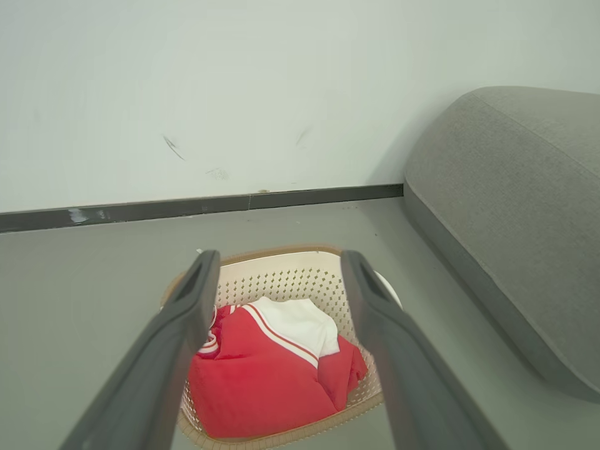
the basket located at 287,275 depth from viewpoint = 477 millimetres.
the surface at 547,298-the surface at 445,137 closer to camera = The surface at 547,298.
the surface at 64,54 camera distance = 392 millimetres.
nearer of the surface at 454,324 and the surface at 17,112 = The surface at 17,112.
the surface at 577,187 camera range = 423 millimetres.
